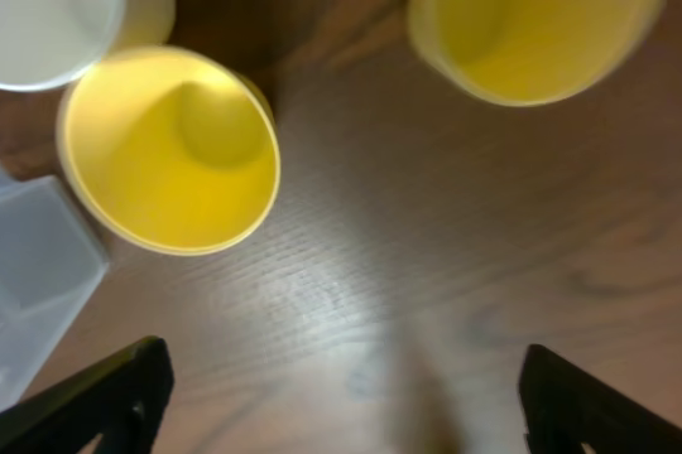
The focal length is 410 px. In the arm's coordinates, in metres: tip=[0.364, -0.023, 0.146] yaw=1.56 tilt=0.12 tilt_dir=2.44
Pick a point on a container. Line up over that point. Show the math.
Container: at (19, 44)
Going straight down, the gripper lands at: (321, 196)
Gap right in the picture ≈ -0.108 m
Gap up in the picture ≈ 0.077 m
Picture right, in the arm's axes = (cos(yaw), sin(yaw)) = (cos(1.56), sin(1.56)) = (0.011, 1.000)
Picture up, in the arm's axes = (-sin(yaw), cos(yaw)) = (-1.000, 0.011)
Move = gap right × picture right + gap up × picture up = -0.108 × (0.011, 1.000) + 0.077 × (-1.000, 0.011) = (-0.078, -0.107) m
Goal = tip + move = (0.364, -0.023) + (-0.078, -0.107) = (0.286, -0.130) m
Distance to move = √((-0.078)² + (-0.107)²) = 0.132 m
Lined up to begin with (within 0.02 m)? 0.132 ≥ 0.02, so no
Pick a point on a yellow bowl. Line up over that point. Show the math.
Yellow bowl: at (168, 146)
Going straight down, the gripper lands at: (321, 196)
Gap right in the picture ≈ -0.079 m
Gap up in the picture ≈ 0.032 m
Picture right, in the arm's axes = (cos(yaw), sin(yaw)) = (cos(1.56), sin(1.56)) = (0.011, 1.000)
Picture up, in the arm's axes = (-sin(yaw), cos(yaw)) = (-1.000, 0.011)
Move = gap right × picture right + gap up × picture up = -0.079 × (0.011, 1.000) + 0.032 × (-1.000, 0.011) = (-0.033, -0.079) m
Goal = tip + move = (0.364, -0.023) + (-0.033, -0.079) = (0.331, -0.102) m
Distance to move = √((-0.033)² + (-0.079)²) = 0.086 m
Lined up to begin with (within 0.02 m)? 0.086 ≥ 0.02, so no
